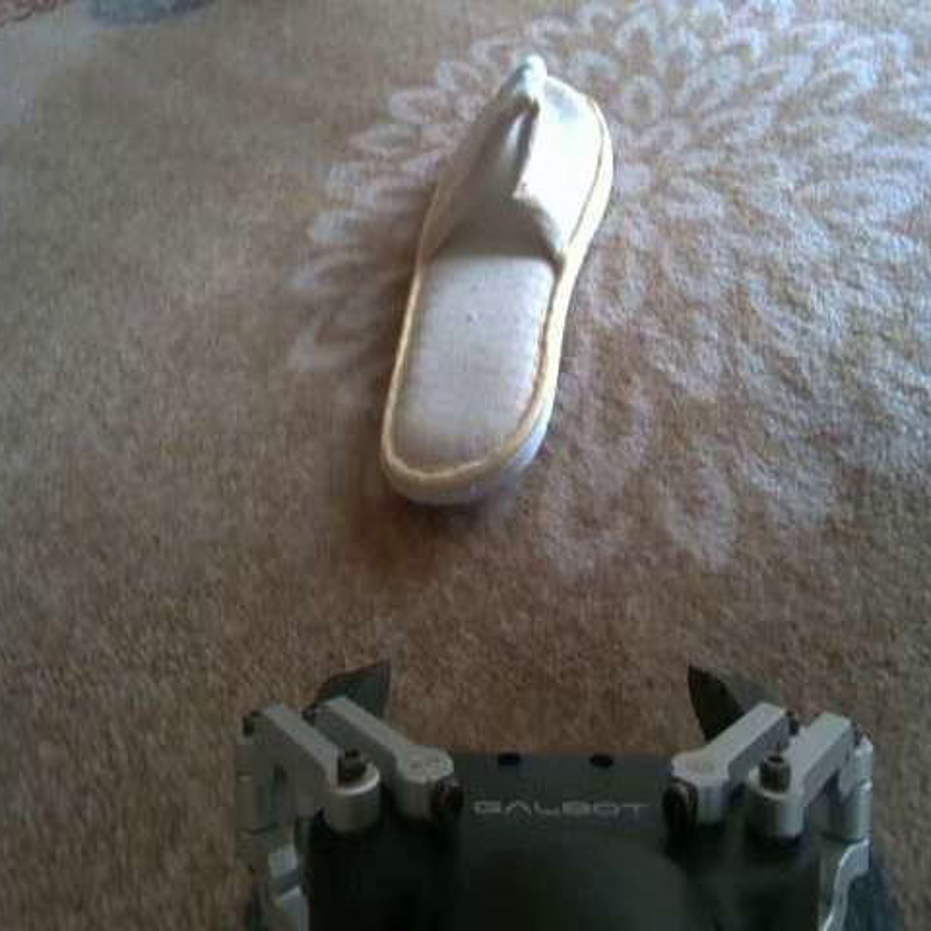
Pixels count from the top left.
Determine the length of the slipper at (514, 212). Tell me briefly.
Looks like 0.237 m.
